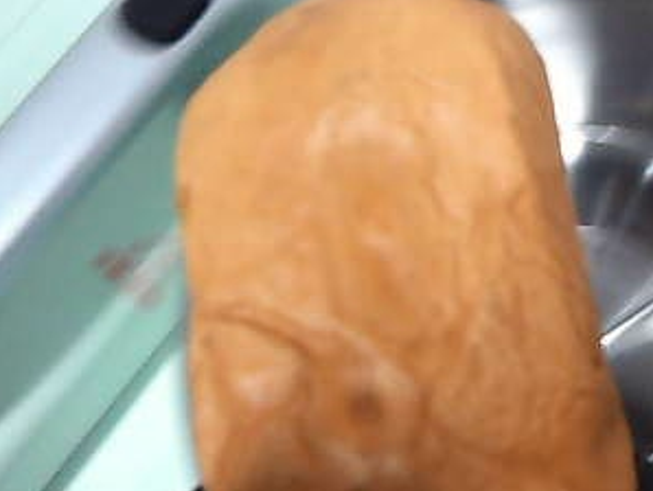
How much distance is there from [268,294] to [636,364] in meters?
0.14

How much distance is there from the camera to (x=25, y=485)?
256 mm

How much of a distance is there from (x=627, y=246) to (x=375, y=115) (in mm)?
134

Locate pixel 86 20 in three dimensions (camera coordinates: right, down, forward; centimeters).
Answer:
(-6.1, -5.7, 26.2)

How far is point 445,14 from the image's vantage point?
0.11 m

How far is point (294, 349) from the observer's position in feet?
0.32

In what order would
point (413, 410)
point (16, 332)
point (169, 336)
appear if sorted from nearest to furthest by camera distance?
1. point (413, 410)
2. point (16, 332)
3. point (169, 336)

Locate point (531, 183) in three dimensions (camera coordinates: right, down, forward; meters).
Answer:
(0.022, -0.007, 0.102)

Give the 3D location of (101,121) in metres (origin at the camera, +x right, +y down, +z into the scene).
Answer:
(-0.047, -0.026, 0.216)

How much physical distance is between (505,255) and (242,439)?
0.03 m

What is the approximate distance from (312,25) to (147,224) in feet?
0.46

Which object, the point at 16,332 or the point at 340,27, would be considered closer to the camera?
the point at 340,27

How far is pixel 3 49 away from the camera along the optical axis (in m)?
0.26

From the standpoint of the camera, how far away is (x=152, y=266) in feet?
0.81

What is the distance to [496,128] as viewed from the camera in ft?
0.34

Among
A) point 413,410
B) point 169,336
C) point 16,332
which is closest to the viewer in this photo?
point 413,410

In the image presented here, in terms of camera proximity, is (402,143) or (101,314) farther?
(101,314)

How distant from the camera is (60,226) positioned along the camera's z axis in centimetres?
22.0

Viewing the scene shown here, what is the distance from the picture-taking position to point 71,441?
26.2cm

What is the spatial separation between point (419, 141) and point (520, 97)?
1.4cm

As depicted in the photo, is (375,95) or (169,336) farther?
(169,336)

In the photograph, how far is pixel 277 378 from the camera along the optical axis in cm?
9.7
